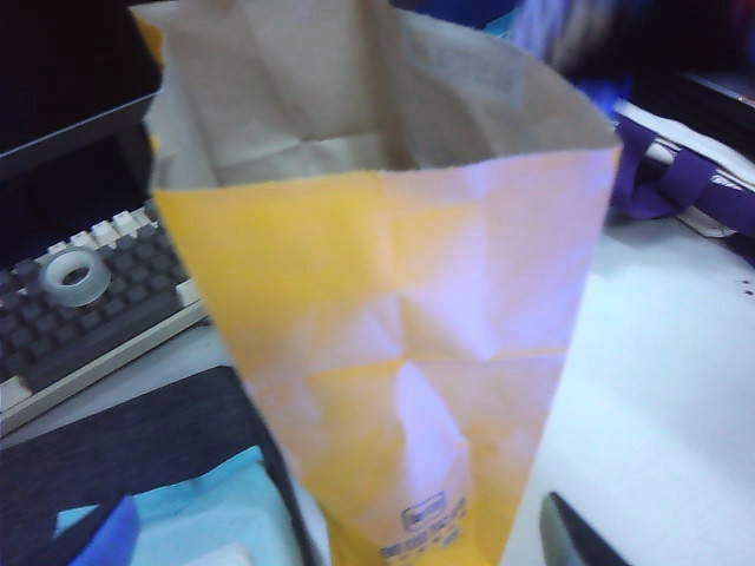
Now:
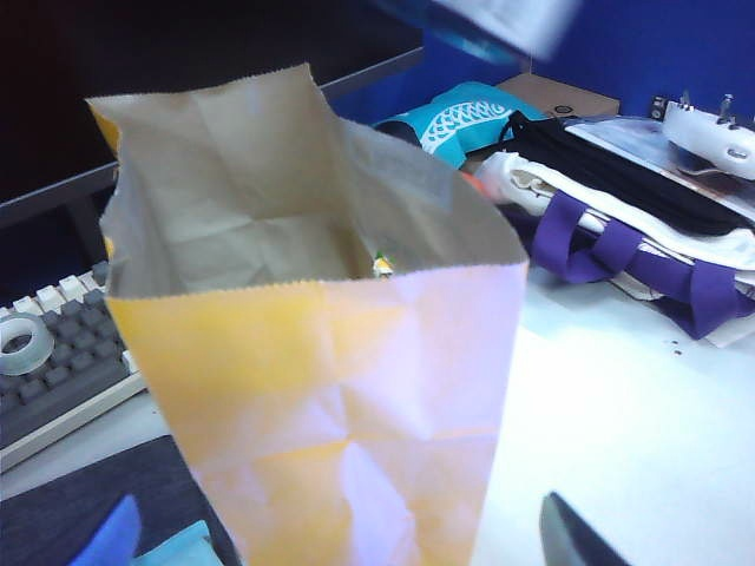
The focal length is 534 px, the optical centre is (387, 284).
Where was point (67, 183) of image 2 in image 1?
[115, 112]
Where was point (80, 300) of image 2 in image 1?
[134, 234]
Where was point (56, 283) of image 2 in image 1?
[110, 218]
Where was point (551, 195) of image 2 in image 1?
[616, 123]
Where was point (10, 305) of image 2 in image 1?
[67, 240]
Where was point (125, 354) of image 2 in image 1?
[178, 286]
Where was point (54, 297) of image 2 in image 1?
[109, 232]
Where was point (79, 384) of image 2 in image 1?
[135, 316]
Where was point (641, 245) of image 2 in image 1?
[713, 177]
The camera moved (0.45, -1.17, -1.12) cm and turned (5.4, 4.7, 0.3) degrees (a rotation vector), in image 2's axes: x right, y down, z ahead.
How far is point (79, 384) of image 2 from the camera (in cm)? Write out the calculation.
Match in image 1: (135, 316)
Lens distortion: small
With the camera's turn undone = (135, 316) rotated by (-5.4, -4.7, -0.3) degrees = (76, 371)
Shift in y = 371 - 384 = -13 px
Pixels from centre = 371 - 284 = 87 px
Depth = (focal length × move down - pixels from centre × move ahead) / shift = (534 × (-1.17) - 87 × (-1.12)) / (-13) = (-624.78 - (-97.44)) / (-13) = -527.34 / (-13) = 40.6 cm
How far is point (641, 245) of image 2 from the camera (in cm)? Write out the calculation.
Match in image 1: (713, 177)
Lens distortion: small
With the camera's turn undone = (713, 177) rotated by (-5.4, -4.7, -0.3) degrees = (651, 231)
Shift in y = 231 - 245 = -14 px
Pixels from centre = 231 - 284 = -53 px
Depth = (focal length × move down - pixels from centre × move ahead) / shift = (534 × (-1.17) - (-53) × (-1.12)) / (-14) = (-624.78 - 59.36) / (-14) = -684.14 / (-14) = 48.9 cm
